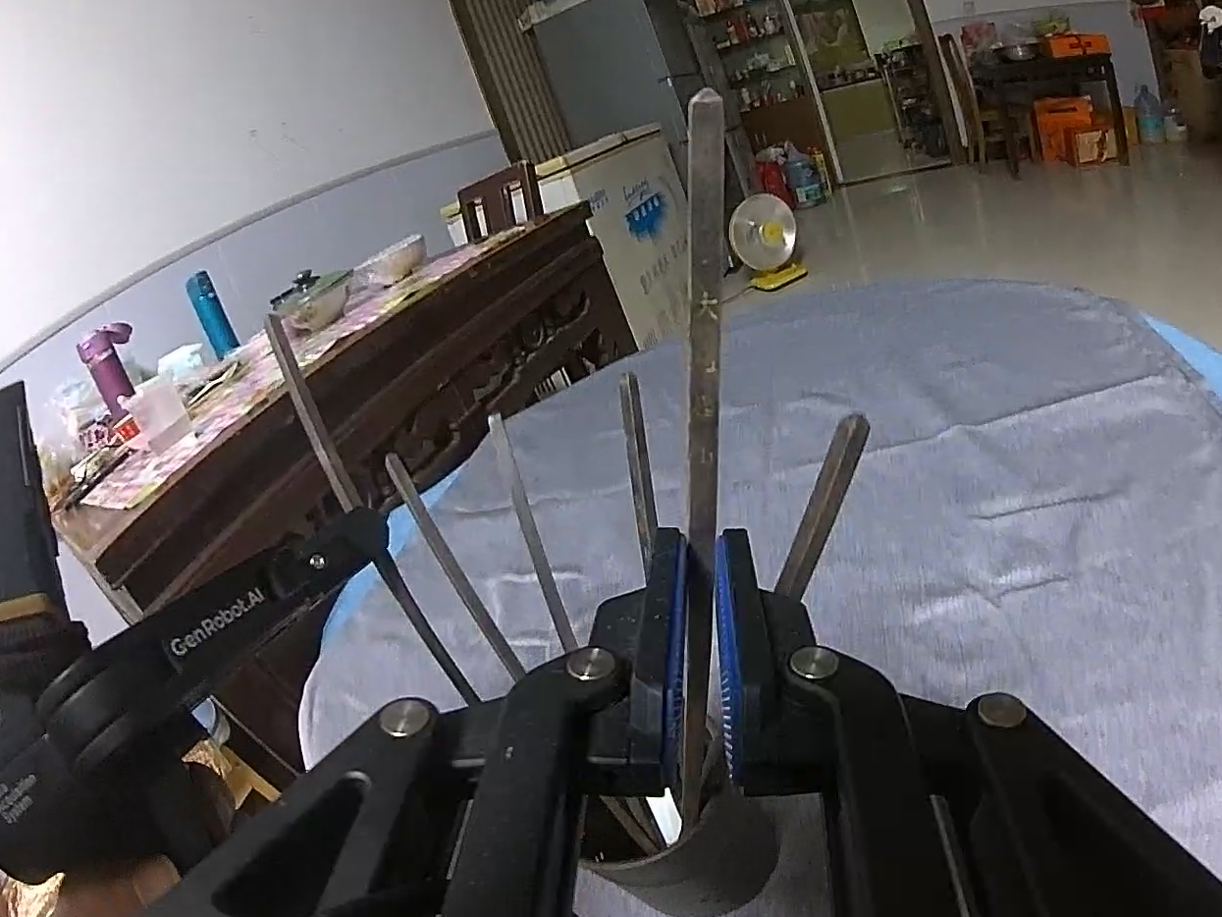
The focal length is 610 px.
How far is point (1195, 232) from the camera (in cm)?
188.7
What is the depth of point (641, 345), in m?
2.097
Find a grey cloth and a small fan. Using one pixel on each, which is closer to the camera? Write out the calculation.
Grey cloth: pixel (1061, 525), depth ~ 33.0 cm
Small fan: pixel (761, 233), depth ~ 270.0 cm
Depths: 33.0 < 270.0
Closer to the camera: grey cloth
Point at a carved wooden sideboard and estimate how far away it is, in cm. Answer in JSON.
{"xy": [417, 383], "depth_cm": 68.3}
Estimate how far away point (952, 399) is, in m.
0.497
